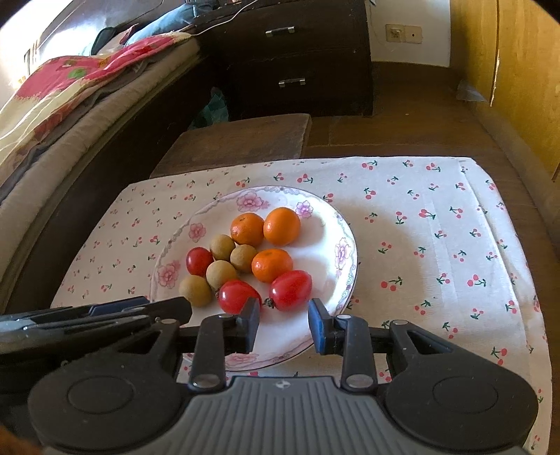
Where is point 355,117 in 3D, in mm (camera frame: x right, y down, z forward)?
(259, -447, 823)

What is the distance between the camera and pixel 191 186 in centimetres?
35.2

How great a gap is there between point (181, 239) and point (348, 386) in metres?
0.233

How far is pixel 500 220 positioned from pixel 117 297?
0.431 meters

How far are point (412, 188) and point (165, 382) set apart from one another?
0.285 metres

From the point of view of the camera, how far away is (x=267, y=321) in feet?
0.670

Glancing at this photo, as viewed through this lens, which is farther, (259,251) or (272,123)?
(272,123)

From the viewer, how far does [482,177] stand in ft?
0.792

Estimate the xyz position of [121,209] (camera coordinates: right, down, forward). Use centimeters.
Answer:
(-26.0, -5.7, 36.7)

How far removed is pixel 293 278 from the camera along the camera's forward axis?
0.196 m

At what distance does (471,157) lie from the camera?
2.027 feet

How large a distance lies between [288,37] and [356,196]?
0.684m

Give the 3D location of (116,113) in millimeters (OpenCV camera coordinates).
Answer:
(-341, -270, 413)

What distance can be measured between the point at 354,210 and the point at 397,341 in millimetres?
200

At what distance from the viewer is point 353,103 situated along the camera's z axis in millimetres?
780

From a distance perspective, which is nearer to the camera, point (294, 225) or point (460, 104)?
point (294, 225)

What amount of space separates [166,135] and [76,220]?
33.6 centimetres

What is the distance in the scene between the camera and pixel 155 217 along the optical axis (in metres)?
0.331

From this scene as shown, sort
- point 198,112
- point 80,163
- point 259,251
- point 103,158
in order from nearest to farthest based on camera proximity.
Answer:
point 259,251
point 80,163
point 103,158
point 198,112

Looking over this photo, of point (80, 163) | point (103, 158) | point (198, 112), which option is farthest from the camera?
point (198, 112)

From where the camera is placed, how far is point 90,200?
378 mm

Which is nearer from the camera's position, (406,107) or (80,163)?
(80,163)

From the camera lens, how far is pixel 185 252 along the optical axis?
252 mm
